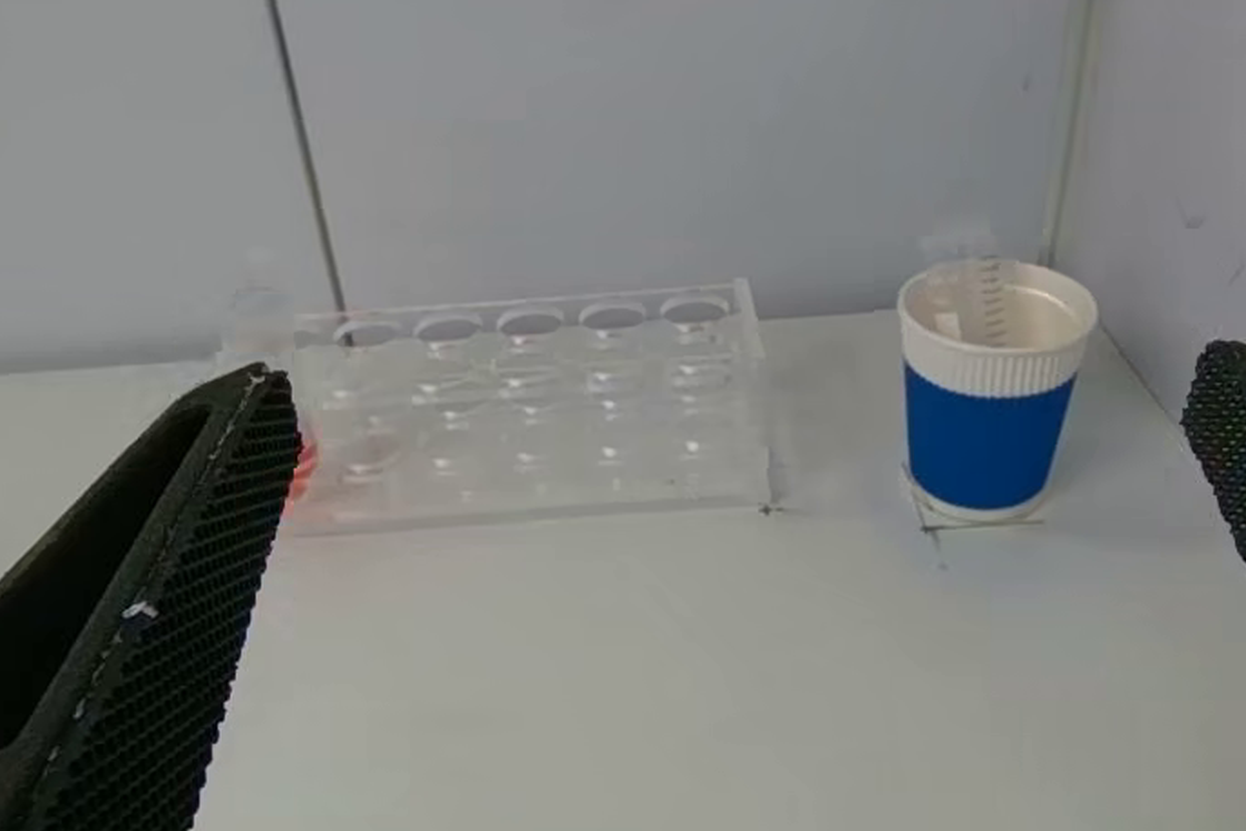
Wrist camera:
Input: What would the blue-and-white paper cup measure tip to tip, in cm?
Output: 10.6 centimeters
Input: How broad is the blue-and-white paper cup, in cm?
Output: 6.4 centimeters
